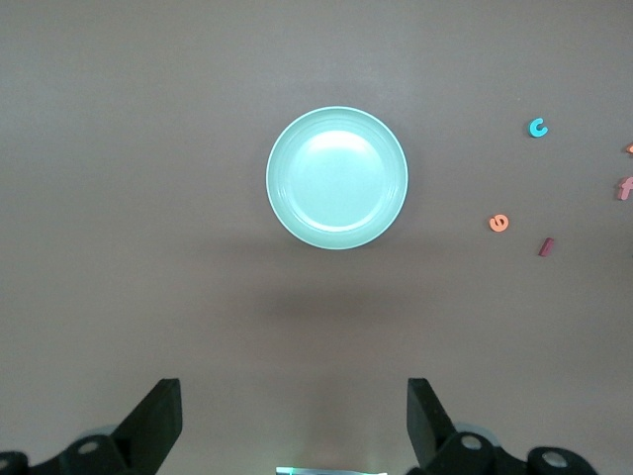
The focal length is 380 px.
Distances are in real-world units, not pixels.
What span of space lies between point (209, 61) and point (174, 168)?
0.520 ft

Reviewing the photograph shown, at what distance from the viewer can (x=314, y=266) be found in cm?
58.6

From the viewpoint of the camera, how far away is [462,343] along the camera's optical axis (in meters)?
0.602

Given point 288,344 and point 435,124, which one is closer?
point 435,124

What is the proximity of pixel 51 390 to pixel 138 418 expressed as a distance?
0.695 metres

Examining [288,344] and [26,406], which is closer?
[288,344]

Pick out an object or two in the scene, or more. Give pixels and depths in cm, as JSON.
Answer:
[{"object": "green plate", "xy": [336, 178], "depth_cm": 55.4}]

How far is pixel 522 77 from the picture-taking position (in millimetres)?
519

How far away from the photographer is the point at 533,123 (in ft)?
1.719

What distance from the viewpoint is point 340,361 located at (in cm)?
61.7

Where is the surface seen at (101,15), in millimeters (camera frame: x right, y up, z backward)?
(-301, 312, -523)

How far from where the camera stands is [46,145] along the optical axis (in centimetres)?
56.5

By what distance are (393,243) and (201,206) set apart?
0.293 m

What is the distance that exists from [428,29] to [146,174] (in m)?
0.448

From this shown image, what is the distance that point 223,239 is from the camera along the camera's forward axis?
1.915 ft

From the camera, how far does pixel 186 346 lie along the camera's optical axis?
62.3cm

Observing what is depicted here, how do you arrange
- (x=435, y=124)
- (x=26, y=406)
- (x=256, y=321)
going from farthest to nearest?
(x=26, y=406) → (x=256, y=321) → (x=435, y=124)

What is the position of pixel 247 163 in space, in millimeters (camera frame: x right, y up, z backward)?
(-105, 114, -559)
